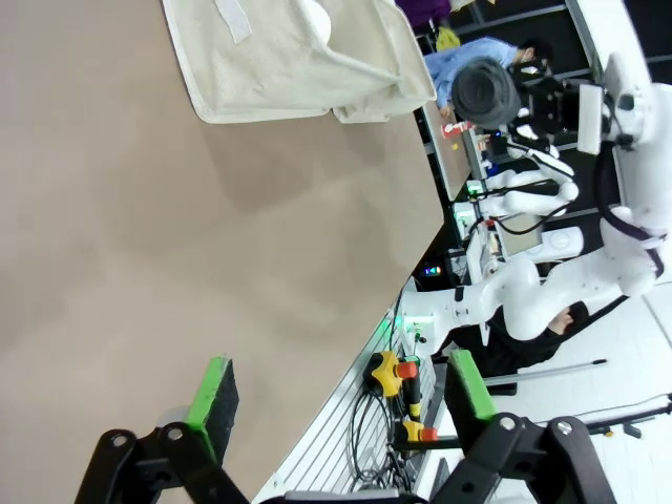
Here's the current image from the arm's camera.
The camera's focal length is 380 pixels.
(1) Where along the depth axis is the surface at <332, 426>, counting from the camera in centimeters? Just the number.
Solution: 66.8
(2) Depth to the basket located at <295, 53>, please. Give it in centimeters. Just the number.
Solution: 27.3
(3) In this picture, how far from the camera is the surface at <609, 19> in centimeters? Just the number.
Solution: 272.7
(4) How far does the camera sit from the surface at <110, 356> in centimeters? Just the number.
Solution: 21.6
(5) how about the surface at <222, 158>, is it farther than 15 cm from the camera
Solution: yes
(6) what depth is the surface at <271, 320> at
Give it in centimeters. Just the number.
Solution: 36.8
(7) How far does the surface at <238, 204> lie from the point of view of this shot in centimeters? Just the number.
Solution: 35.7
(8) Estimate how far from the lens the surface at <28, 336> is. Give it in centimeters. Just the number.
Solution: 16.8
